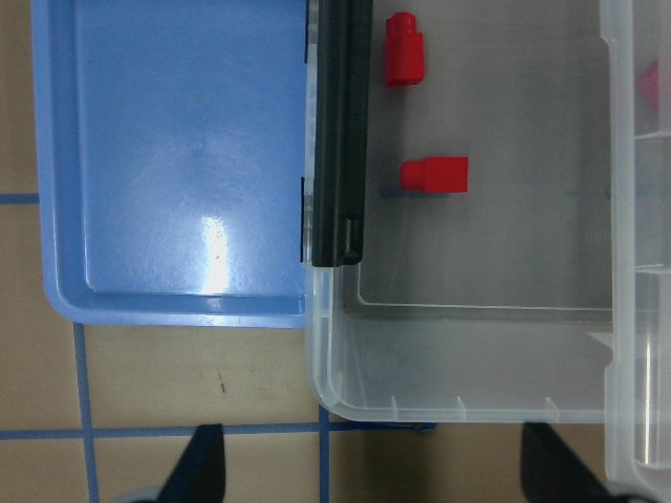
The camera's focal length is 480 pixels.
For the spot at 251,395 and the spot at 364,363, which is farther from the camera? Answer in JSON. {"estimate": "spot at 251,395"}
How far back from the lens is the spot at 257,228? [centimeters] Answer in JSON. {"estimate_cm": 46.3}
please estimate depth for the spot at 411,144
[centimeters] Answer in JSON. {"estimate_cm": 45.9}
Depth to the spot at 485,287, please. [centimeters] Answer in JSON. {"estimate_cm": 48.1}
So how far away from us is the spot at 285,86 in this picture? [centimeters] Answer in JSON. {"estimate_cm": 44.6}
